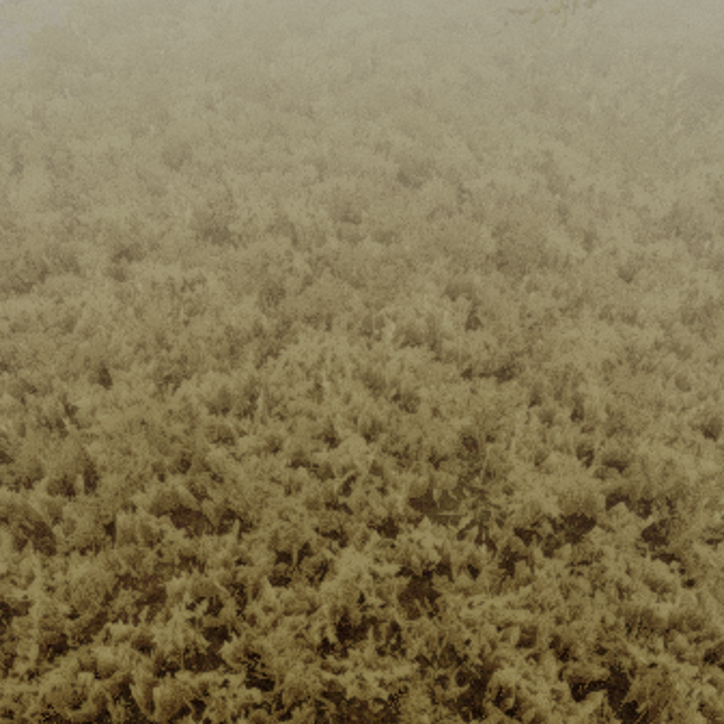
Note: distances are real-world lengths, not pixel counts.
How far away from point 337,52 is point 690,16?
839 cm

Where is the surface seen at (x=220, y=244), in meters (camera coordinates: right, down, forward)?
(-1.75, -1.48, 8.55)

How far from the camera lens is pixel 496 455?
6.31 meters

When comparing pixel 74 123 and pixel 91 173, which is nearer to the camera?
pixel 91 173

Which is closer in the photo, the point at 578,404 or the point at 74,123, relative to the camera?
the point at 578,404

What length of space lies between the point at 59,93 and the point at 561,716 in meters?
10.6

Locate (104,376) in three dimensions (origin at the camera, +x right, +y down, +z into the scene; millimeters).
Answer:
(-2534, 120, 6891)

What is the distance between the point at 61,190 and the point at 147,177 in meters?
1.06

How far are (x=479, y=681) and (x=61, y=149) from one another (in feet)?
27.8

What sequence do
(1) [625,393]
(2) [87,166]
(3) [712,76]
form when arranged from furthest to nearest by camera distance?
(3) [712,76] → (2) [87,166] → (1) [625,393]

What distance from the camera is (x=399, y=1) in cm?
1399

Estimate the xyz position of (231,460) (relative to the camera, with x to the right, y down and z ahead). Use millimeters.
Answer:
(-1058, 784, 5710)

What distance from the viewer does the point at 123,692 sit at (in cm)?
497

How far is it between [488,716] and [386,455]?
212 cm

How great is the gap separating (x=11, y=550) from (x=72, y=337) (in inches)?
91.0

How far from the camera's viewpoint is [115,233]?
813cm

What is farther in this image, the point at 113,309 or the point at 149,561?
the point at 113,309

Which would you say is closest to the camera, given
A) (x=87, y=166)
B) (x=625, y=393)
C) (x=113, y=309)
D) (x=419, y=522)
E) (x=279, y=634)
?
(x=279, y=634)

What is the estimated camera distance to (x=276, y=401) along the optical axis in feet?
22.4

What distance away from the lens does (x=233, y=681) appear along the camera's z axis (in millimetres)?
4438

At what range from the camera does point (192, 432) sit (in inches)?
250

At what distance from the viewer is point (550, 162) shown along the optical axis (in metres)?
10.0

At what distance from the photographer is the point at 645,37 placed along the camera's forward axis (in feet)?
42.6
